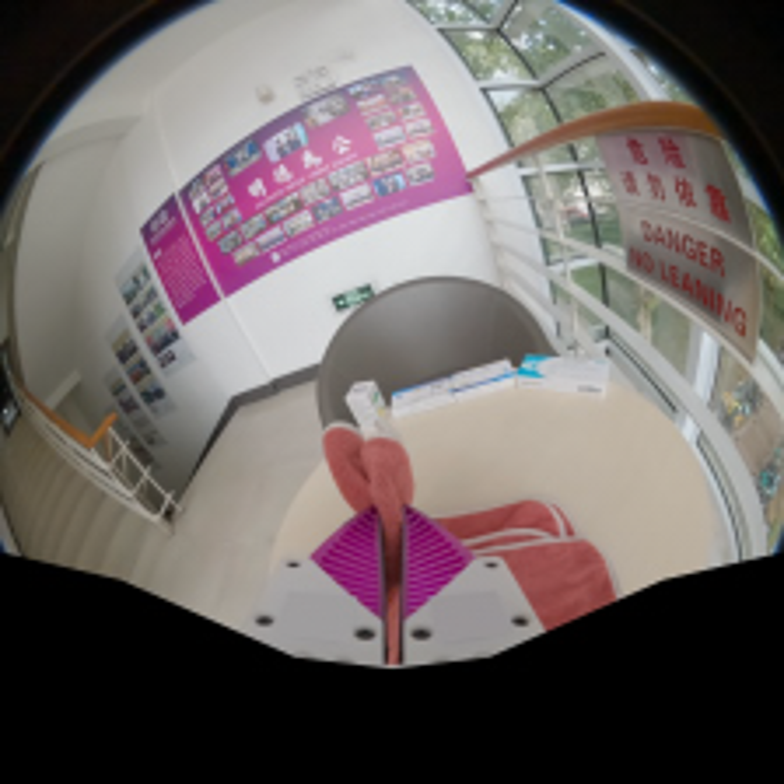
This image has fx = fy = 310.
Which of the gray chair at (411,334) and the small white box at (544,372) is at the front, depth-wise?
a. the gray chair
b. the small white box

b.

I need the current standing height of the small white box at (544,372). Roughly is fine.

3 centimetres

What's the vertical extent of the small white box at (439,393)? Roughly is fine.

2 centimetres

